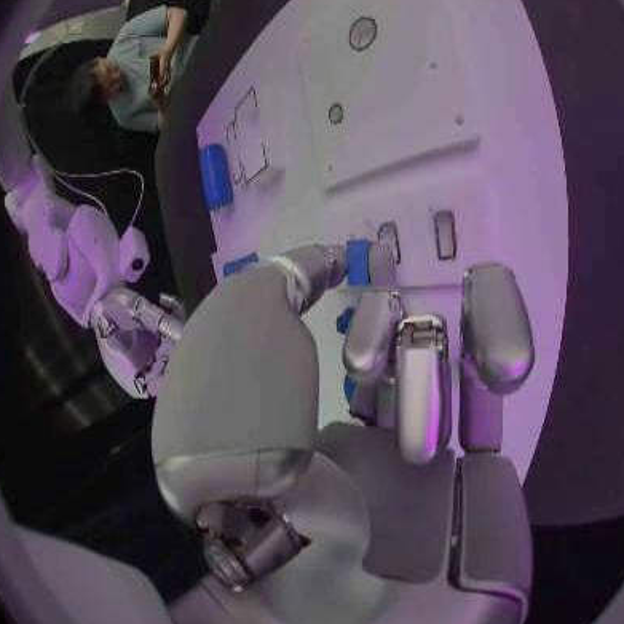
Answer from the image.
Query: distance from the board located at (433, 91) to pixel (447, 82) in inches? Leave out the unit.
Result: 0.4
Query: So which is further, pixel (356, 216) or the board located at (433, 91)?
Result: pixel (356, 216)
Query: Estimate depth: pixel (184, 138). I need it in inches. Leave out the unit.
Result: 12.4
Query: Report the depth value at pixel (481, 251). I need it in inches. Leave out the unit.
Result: 3.9
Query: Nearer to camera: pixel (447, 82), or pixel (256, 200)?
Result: pixel (447, 82)
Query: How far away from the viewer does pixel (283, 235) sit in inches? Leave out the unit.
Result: 8.0
